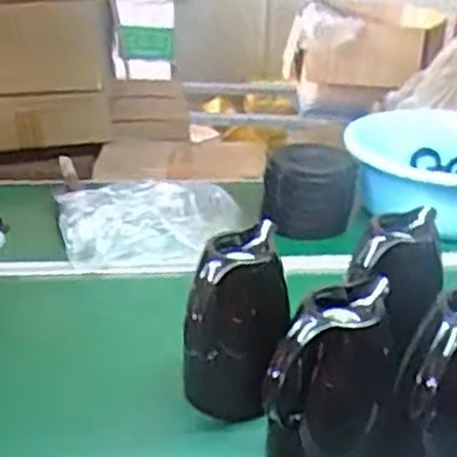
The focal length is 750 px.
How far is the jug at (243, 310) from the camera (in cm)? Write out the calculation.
Endpoints: (263, 220), (214, 419)
True size ≈ 23.4 cm
Size in pixels = √((263 − 214)² + (419 − 220)²) = 205 px
Depth = focal length × true size ÷ size in pixels = 750 × 23.4 ÷ 205 = 85.6 cm
